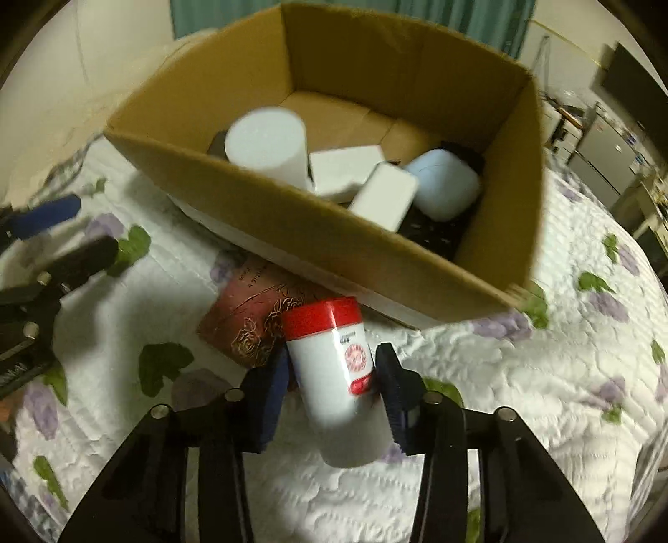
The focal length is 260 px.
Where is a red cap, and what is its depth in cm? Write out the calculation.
Pixel: (323, 315)
Endpoints: (282, 326), (359, 306)
Size in the image = √((359 − 282)² + (326 − 306)²) = 80 px
Real size ≈ 3.3 cm
Distance = focal length × real size ÷ size in the image = 260 × 3.3 ÷ 80 = 10.7 cm
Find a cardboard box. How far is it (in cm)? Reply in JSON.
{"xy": [365, 78], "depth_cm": 18.1}
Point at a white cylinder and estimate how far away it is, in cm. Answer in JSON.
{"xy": [328, 346], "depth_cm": 9.8}
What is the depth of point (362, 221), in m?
0.062
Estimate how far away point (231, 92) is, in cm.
15.9
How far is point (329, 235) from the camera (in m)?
0.075
